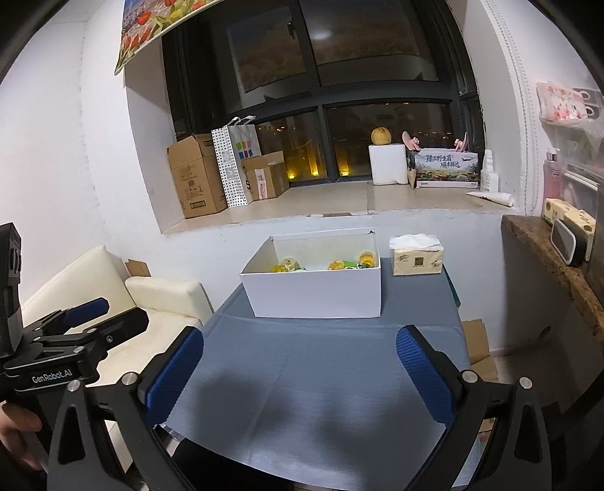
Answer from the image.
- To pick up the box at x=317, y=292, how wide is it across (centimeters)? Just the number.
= 27.8
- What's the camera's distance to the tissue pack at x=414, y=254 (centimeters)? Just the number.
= 51.5
